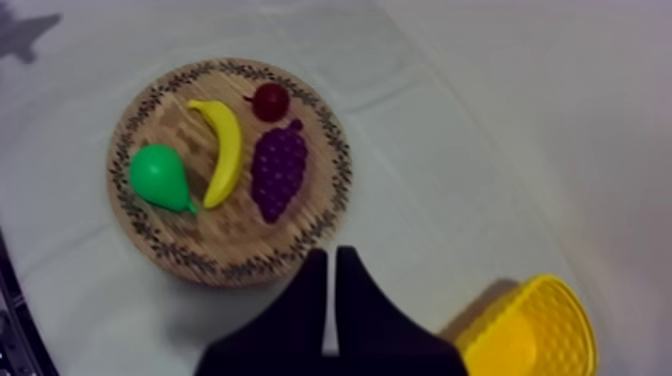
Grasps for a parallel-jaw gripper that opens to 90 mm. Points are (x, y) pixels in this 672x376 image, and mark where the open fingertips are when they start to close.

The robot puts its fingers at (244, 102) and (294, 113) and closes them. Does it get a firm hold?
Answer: Yes

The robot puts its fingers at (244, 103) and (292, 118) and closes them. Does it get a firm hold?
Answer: Yes

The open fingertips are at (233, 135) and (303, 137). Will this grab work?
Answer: No

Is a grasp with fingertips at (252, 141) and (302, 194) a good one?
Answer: Yes

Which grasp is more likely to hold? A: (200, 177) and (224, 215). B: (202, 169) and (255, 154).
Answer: A

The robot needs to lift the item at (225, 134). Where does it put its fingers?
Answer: [[210, 147], [247, 142]]

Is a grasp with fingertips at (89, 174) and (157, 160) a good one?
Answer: No

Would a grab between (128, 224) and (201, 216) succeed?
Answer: No

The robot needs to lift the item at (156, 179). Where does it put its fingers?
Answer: [[127, 197], [193, 170]]

